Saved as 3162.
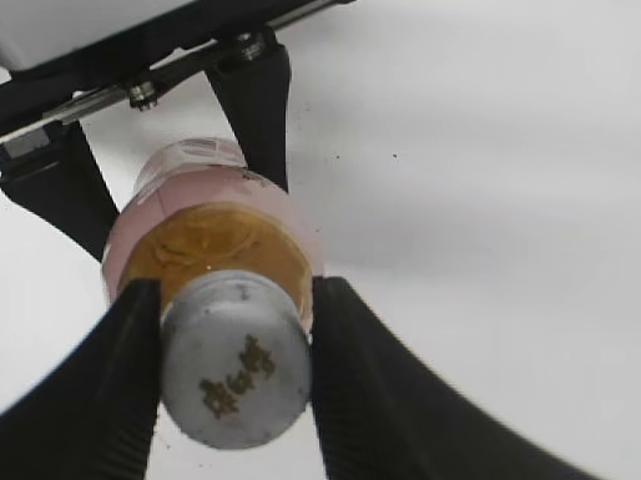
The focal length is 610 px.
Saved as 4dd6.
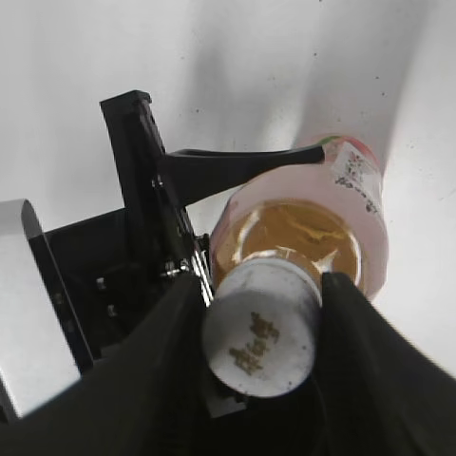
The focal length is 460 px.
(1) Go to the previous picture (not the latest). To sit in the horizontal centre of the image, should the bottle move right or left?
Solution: right
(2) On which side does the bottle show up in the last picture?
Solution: right
